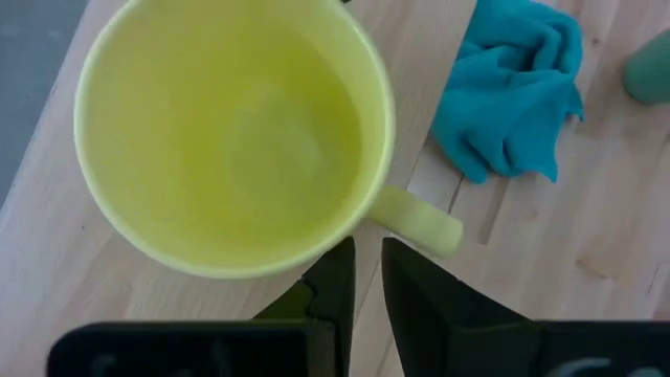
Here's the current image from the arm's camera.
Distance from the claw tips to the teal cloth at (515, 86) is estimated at 24.6 cm.
